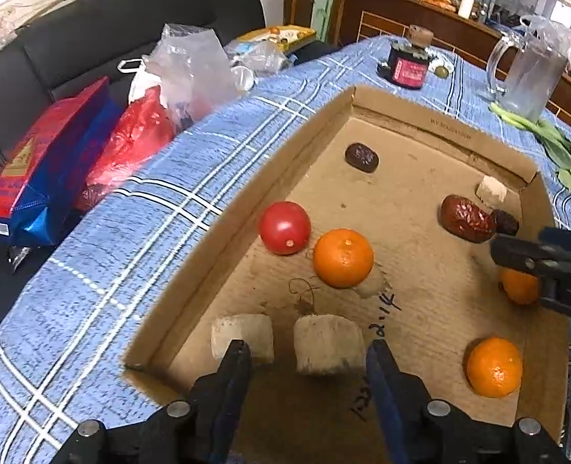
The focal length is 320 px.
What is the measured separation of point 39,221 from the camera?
432 millimetres

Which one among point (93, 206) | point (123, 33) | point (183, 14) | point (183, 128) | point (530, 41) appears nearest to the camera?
point (530, 41)

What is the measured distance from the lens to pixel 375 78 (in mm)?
373

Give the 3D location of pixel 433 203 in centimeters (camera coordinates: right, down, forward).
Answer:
(11.6, -2.5, 22.9)

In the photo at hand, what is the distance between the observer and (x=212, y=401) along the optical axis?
0.08m

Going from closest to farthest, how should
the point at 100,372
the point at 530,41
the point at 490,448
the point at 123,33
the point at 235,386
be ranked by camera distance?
the point at 490,448 < the point at 235,386 < the point at 100,372 < the point at 530,41 < the point at 123,33

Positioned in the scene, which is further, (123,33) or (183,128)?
(123,33)

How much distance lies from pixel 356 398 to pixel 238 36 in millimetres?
1251

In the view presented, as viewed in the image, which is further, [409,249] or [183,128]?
[183,128]

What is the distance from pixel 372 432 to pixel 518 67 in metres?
0.51

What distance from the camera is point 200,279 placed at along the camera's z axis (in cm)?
15.3

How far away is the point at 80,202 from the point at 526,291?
0.68 m

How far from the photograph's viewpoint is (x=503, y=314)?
168 mm

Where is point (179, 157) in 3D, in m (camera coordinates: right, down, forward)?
(-0.083, -0.059, 0.233)

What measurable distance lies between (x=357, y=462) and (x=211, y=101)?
71.3cm

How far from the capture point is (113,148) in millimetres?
537

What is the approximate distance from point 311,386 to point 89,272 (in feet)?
0.46

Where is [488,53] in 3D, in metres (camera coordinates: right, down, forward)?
(0.614, -0.587, 0.721)

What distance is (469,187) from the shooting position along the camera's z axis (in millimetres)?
249

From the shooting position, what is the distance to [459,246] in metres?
0.20

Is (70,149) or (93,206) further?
(93,206)

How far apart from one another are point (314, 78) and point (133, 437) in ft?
1.22

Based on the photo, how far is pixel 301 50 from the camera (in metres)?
1.05
